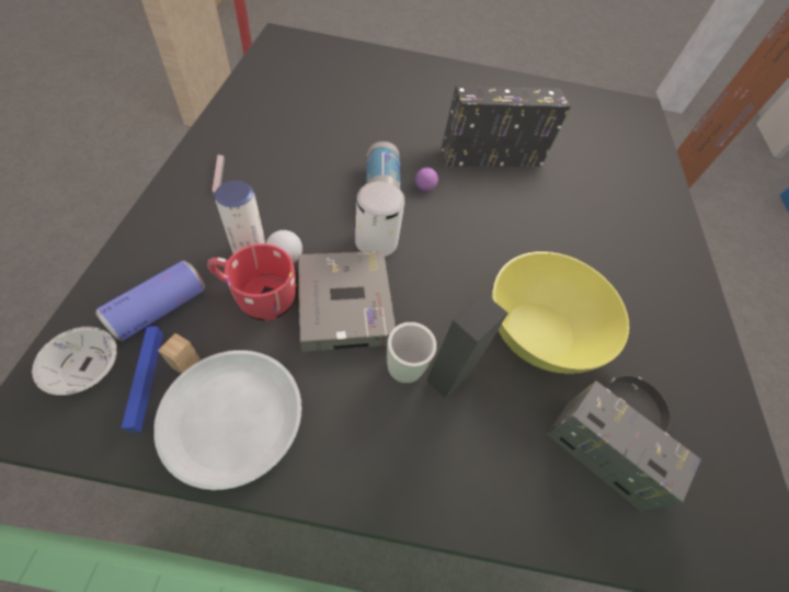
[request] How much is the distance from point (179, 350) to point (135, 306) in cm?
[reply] 10 centimetres
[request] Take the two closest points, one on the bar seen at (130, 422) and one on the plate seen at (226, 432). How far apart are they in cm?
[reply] 2 centimetres
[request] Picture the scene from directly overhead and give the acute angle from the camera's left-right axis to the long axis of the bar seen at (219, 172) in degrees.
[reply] 83°
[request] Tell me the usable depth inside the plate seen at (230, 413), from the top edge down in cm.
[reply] 2 centimetres
